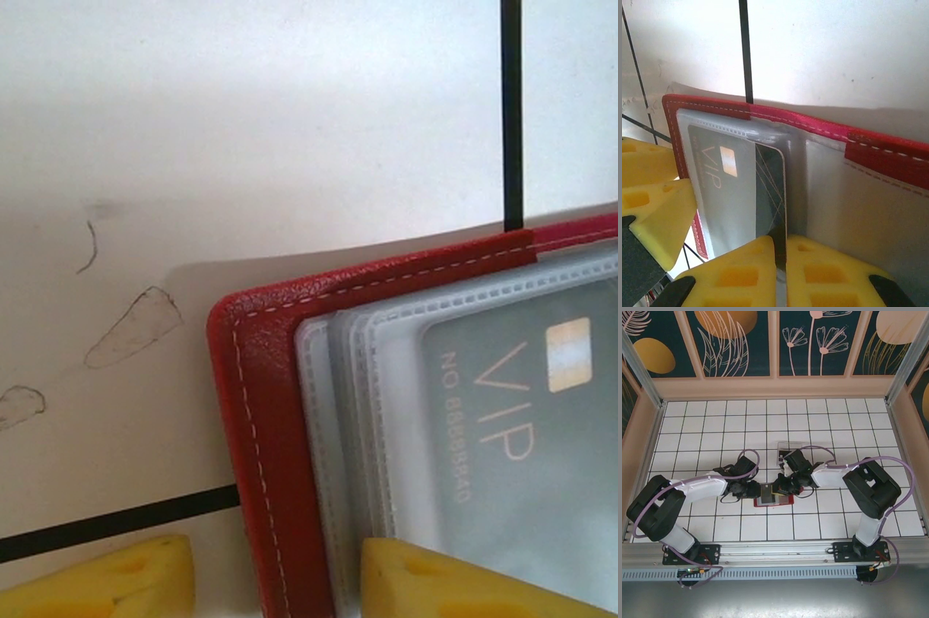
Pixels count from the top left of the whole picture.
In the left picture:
planar TCP move to the card holder at x=262, y=437: Left 0.2 centimetres and up 2.4 centimetres
